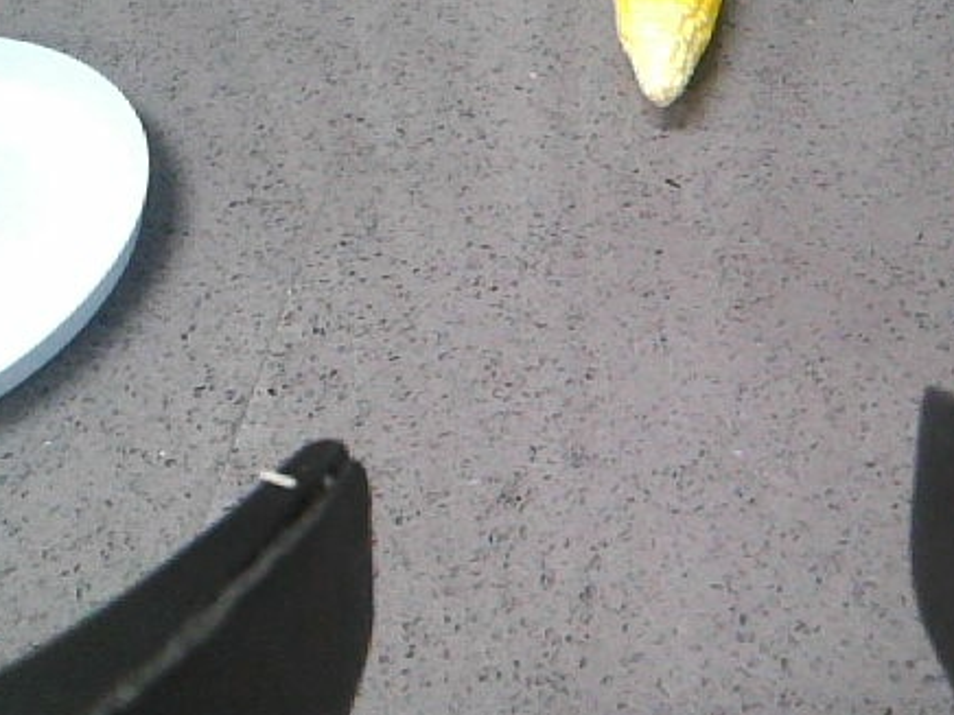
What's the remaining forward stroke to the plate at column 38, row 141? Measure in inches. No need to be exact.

11 inches

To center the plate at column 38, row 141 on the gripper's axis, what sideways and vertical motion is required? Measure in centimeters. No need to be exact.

22 centimeters to the left, 4 centimeters down

